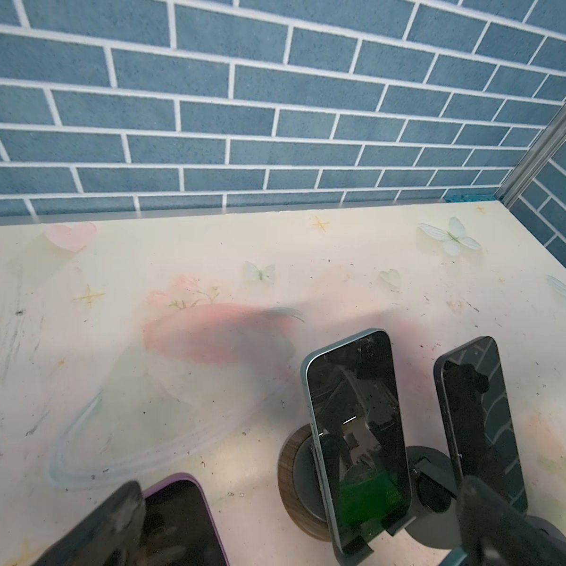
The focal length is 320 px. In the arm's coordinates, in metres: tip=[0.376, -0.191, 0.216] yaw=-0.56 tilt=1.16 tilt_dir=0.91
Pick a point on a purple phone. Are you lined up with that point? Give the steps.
Purple phone: pixel (179, 537)
Where the gripper would land, going straight down: (232, 551)
Gap right in the picture ≈ -0.036 m
Gap up in the picture ≈ -0.003 m
Picture right, in the arm's axes = (cos(yaw), sin(yaw)) = (cos(-0.56), sin(-0.56)) = (0.847, -0.531)
Picture up, in the arm's axes = (-sin(yaw), cos(yaw)) = (0.531, 0.847)
Move = gap right * picture right + gap up * picture up = -0.036 * (0.847, -0.531) + (-0.003) * (0.531, 0.847) = (-0.032, 0.017) m
Target = tip + move = (0.376, -0.191) + (-0.032, 0.017) = (0.344, -0.174) m
Distance to move = sqrt((-0.032)^2 + 0.017^2) = 0.036 m
Lined up (within 0.02 m)? 0.036 >= 0.02, so no
